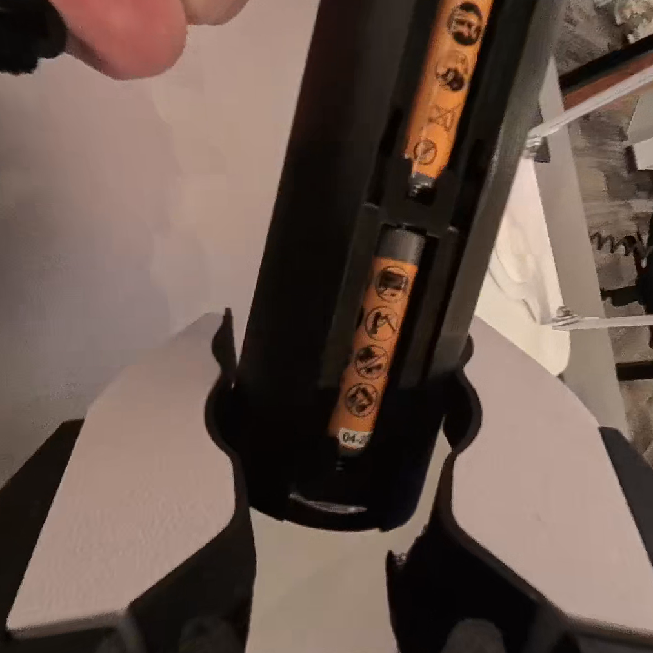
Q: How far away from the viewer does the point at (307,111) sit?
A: ~0.088 meters
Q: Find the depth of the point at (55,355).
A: ~0.165 meters
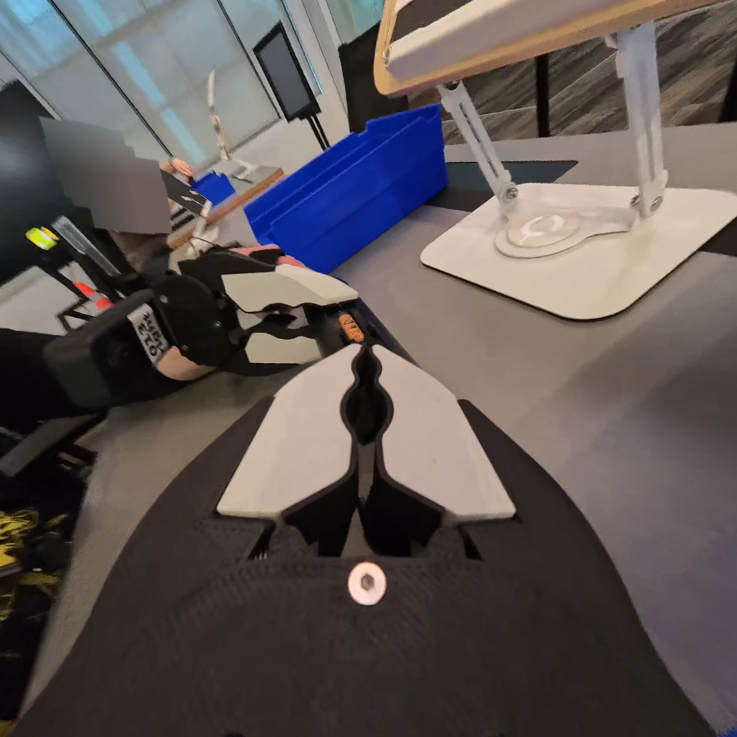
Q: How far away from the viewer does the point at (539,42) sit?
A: ~0.169 meters
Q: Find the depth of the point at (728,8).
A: ~2.268 meters
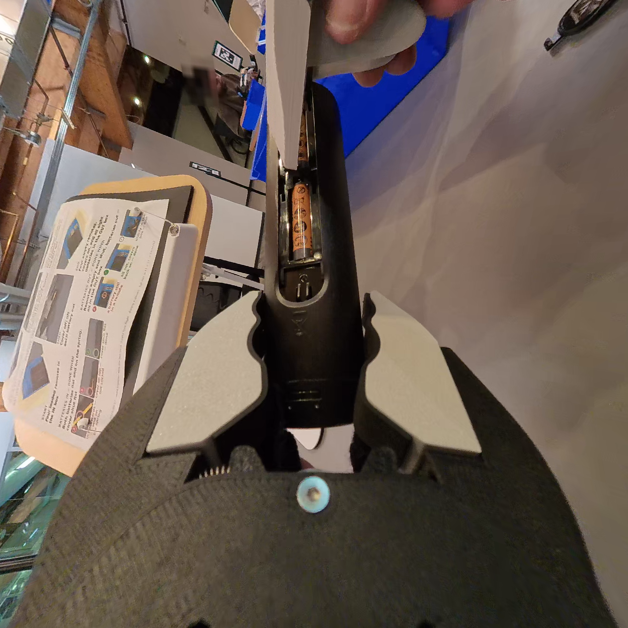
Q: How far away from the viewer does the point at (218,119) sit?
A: ~3.325 meters
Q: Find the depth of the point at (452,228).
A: ~0.181 meters
